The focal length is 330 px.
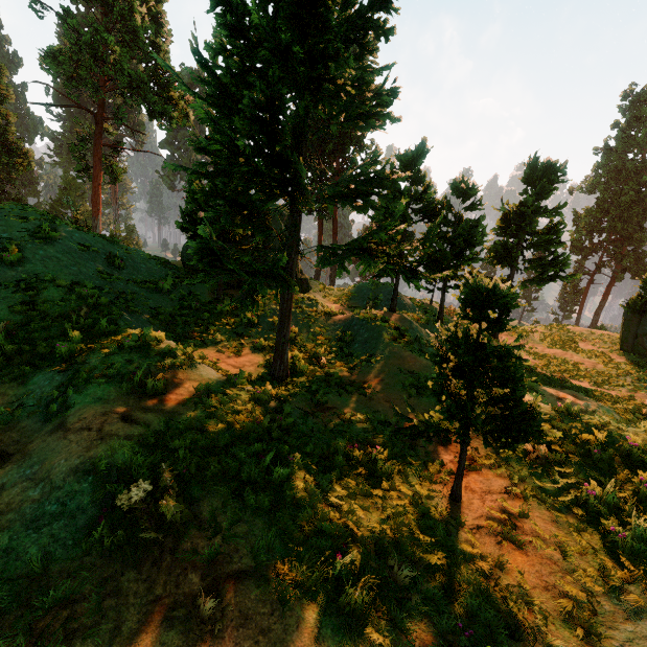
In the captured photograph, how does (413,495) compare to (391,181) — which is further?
(391,181)

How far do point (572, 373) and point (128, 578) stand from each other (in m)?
21.2

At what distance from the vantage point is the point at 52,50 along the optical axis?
27.2 m

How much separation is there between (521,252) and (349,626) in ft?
74.8

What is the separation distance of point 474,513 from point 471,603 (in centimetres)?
154

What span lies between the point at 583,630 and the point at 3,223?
51.0 ft

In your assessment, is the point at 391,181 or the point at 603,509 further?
the point at 391,181

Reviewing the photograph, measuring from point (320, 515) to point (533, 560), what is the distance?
9.37 ft

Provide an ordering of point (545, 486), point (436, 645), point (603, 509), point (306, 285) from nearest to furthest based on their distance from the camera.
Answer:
point (436, 645)
point (603, 509)
point (545, 486)
point (306, 285)

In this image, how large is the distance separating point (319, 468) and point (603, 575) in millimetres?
3849

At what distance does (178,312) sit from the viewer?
11800 mm

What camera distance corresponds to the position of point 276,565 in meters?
3.75

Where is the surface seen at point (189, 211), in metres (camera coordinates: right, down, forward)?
(-4.78, -4.01, 12.01)

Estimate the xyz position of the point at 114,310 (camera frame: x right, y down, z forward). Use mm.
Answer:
(-5499, -331, 8850)

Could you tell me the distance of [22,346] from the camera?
23.8 ft

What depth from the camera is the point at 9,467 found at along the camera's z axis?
181 inches

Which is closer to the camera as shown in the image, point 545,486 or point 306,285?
point 545,486

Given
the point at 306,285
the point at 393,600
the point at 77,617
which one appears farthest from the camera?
the point at 306,285

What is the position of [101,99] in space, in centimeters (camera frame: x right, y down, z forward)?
(-1861, -1880, 2823)

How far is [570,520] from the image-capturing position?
4.96m

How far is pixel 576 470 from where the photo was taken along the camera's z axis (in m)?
5.82

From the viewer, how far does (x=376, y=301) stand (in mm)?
18771

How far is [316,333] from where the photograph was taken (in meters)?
12.4
